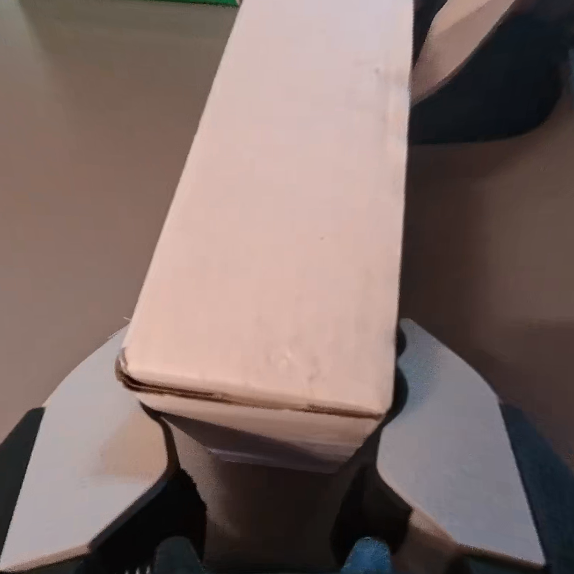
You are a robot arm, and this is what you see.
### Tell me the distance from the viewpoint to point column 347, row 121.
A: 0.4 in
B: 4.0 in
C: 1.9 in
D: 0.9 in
B

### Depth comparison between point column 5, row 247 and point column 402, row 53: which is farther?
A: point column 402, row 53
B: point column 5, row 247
B

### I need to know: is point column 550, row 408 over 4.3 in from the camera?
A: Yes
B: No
A

